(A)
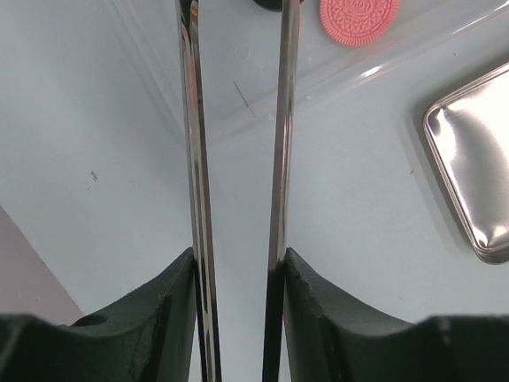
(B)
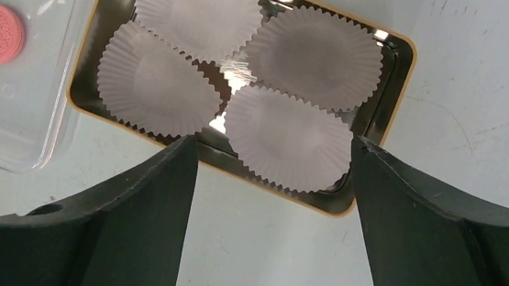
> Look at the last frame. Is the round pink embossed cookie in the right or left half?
Left
